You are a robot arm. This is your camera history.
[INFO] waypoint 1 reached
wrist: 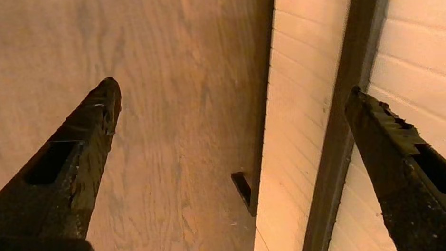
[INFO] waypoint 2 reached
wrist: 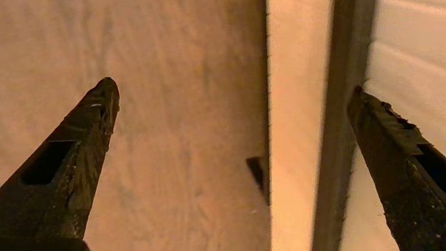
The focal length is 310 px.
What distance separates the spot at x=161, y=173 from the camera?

0.493 m.

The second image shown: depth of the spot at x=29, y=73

0.363 m.

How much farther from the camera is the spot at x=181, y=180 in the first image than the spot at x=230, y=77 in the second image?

0.103 m.

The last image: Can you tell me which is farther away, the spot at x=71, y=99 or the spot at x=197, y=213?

The spot at x=197, y=213.

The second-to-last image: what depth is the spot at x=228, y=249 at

0.665 m.

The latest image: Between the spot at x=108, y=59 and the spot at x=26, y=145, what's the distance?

0.172 m.

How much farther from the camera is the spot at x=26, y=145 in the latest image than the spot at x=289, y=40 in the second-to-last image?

0.112 m.

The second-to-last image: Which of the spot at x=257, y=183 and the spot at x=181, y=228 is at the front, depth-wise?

The spot at x=257, y=183.

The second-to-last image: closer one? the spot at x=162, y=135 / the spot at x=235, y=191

The spot at x=162, y=135.

